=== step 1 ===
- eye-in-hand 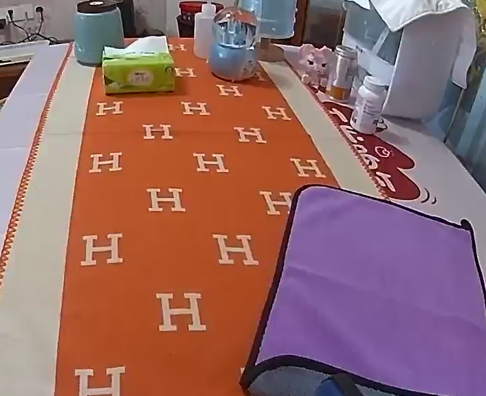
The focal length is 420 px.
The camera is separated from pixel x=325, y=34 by 71.2 inches.
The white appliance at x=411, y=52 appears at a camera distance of 30.0 inches.
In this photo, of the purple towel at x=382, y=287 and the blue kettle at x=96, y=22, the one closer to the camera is the purple towel.
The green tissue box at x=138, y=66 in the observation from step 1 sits 29.3 inches from the camera.
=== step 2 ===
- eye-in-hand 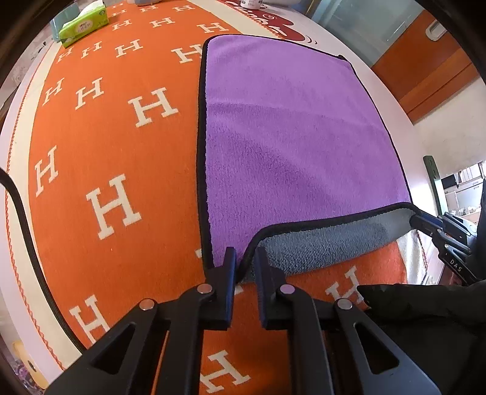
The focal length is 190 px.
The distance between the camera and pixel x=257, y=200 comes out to 6.0 inches.
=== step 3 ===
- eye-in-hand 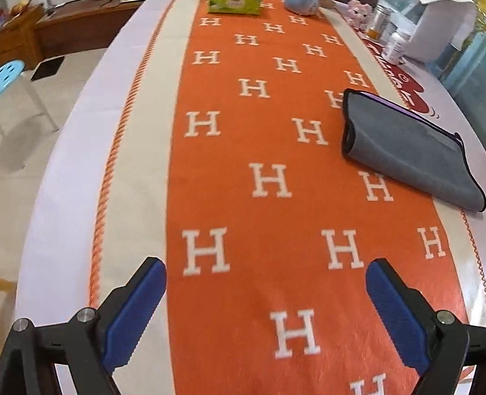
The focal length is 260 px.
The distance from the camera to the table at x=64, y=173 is 11.0 inches.
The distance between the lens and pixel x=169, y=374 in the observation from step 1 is 13.7 inches.
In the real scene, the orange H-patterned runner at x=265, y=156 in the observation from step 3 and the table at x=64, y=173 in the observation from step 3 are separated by 10.4 inches, point to point.
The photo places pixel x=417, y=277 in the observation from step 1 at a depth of 19.5 inches.
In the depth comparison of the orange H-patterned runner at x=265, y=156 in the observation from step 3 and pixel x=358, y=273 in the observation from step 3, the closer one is pixel x=358, y=273 in the observation from step 3.
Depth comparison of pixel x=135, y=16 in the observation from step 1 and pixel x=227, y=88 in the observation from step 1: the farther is pixel x=135, y=16 in the observation from step 1.
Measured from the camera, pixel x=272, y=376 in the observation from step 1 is 13.3 inches away.
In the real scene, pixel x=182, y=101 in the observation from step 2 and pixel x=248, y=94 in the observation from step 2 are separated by 2.8 inches, point to point.
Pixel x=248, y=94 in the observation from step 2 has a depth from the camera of 6.9 inches.
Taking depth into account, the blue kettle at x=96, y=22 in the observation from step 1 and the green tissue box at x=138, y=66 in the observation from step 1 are 7.6 inches apart.
